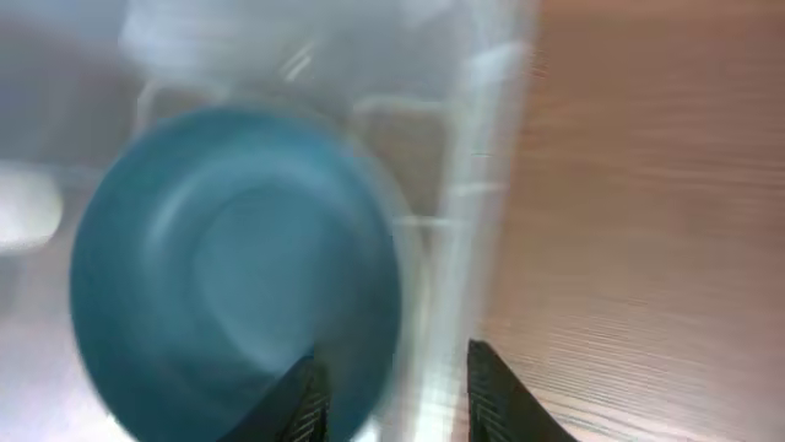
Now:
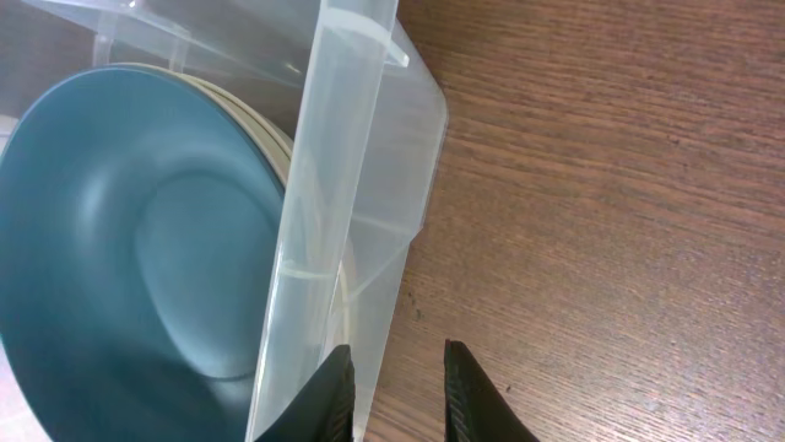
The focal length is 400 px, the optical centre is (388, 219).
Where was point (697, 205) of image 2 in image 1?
[645, 163]
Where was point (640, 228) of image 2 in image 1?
[611, 184]
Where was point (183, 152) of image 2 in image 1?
[245, 167]
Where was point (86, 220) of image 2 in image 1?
[147, 238]
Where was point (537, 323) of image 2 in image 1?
[550, 269]
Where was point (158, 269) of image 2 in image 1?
[216, 277]
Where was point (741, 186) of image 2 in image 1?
[669, 146]
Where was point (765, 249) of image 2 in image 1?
[692, 186]
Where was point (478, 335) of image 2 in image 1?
[506, 288]
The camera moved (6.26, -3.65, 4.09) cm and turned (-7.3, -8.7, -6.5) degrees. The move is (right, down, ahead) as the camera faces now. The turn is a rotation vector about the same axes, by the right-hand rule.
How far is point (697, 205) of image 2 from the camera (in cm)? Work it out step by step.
In image 1: (645, 163)
Lens distortion: small
With the camera's turn undone = (645, 163) rotated by (7.3, 8.7, 6.5) degrees = (757, 137)
Disparity in y = 137 - 205 = -68 px
Pixels from centre = 137 - 219 = -82 px
Depth = (focal length · move down - pixels from centre · move ahead) / disparity = (400 · (-3.65) - (-82) · 4.09) / (-68) = (-1460 - (-335.38)) / (-68) = -1124.62 / (-68) = 16.5 cm
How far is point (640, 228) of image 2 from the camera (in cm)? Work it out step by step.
In image 1: (611, 184)
Lens distortion: small
With the camera's turn undone = (611, 184) rotated by (7.3, 8.7, 6.5) degrees = (709, 158)
Disparity in y = 158 - 228 = -70 px
Pixels from centre = 158 - 219 = -61 px
Depth = (focal length · move down - pixels from centre · move ahead) / disparity = (400 · (-3.65) - (-61) · 4.09) / (-70) = (-1460 - (-249.49)) / (-70) = -1210.51 / (-70) = 17.3 cm
